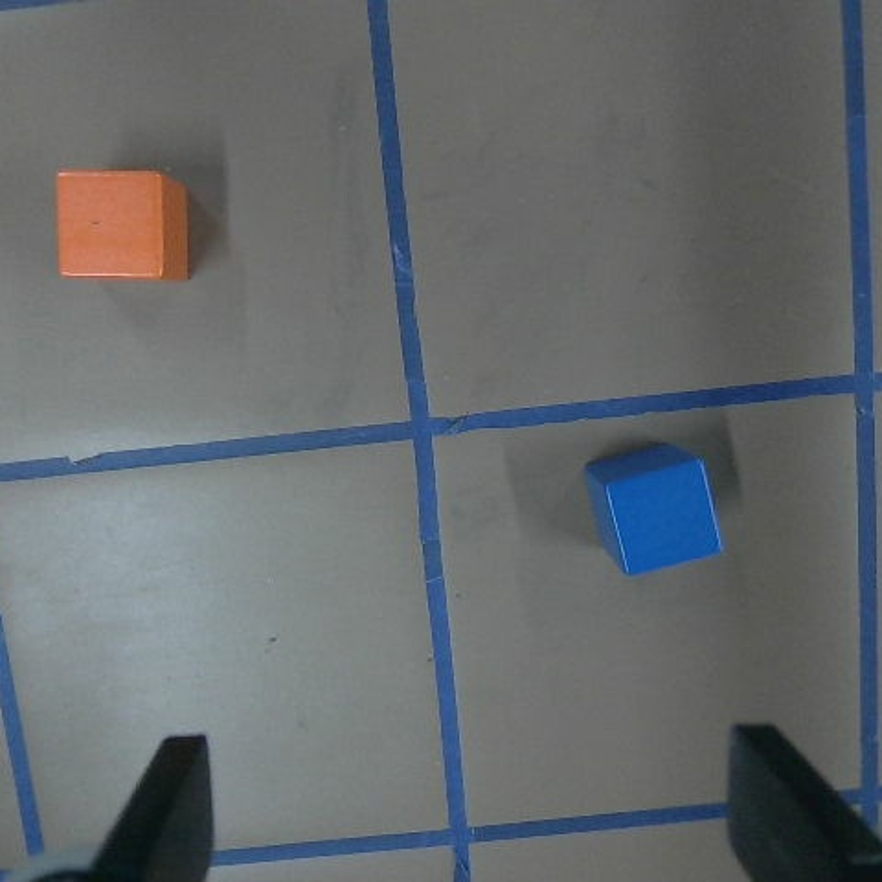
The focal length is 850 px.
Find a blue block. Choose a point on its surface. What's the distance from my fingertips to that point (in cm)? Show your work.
Where the fingertips would meet: pixel (463, 748), depth ≈ 16.0 cm
Blue block: pixel (651, 495), depth ≈ 41.1 cm
Ahead = object depth - fingertip depth = 41.1 - 16.0 = 25.1 cm
Right of the fingertips ≈ 10.9 cm
Down from the fingertips ≈ -3.2 cm
Straight-line distance = √(ahead² + right² + down²) = √(25.1² + 10.9² + (-3.2)²) = 27.6 cm
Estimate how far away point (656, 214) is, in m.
0.440
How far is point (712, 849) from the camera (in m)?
0.494
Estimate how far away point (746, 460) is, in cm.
46.0
